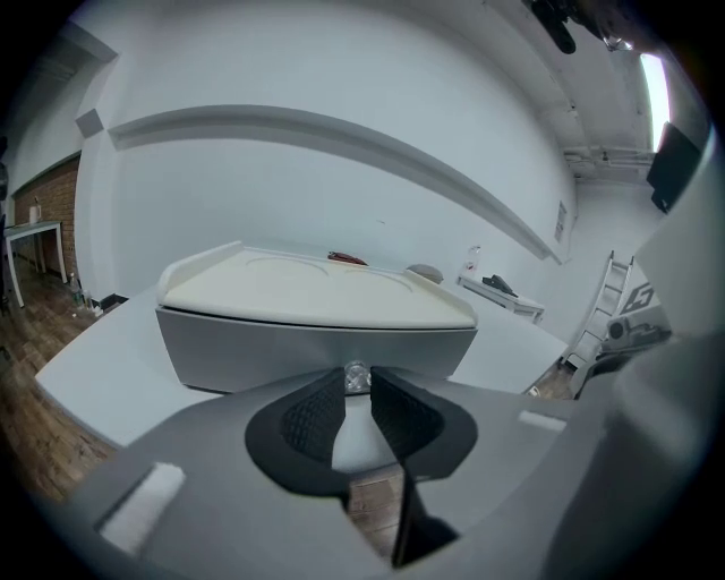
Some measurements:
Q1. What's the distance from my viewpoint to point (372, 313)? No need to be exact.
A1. 5 inches

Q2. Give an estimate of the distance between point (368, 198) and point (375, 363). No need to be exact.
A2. 43 inches

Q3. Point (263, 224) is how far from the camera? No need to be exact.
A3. 36 inches

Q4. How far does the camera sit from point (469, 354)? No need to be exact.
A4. 8 inches

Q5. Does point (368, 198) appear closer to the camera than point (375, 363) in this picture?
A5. no

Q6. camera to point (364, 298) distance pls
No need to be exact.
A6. 5 inches

